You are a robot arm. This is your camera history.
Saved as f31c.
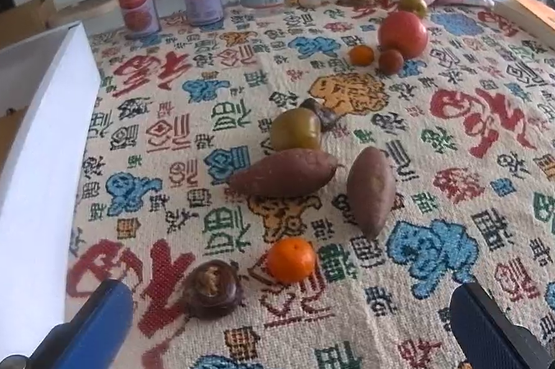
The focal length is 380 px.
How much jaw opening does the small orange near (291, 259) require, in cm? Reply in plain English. The width of the small orange near (291, 259) is 3.6 cm.
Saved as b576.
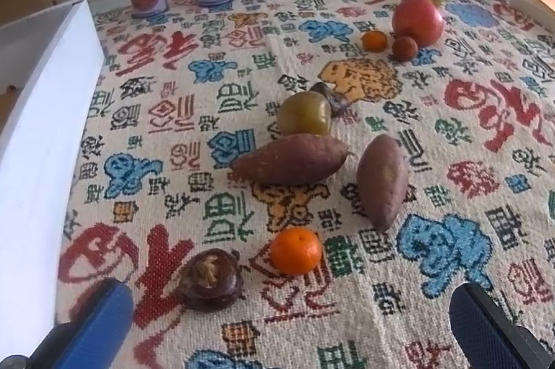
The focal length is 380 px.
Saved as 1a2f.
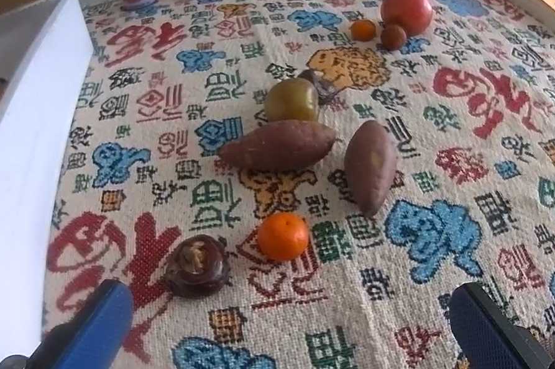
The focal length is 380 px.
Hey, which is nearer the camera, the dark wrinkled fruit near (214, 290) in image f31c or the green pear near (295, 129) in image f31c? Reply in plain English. Of the dark wrinkled fruit near (214, 290) in image f31c and the green pear near (295, 129) in image f31c, the one in front from the camera's view is the dark wrinkled fruit.
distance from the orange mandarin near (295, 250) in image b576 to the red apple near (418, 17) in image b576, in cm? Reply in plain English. From the orange mandarin near (295, 250) in image b576 to the red apple near (418, 17) in image b576 it is 34.2 cm.
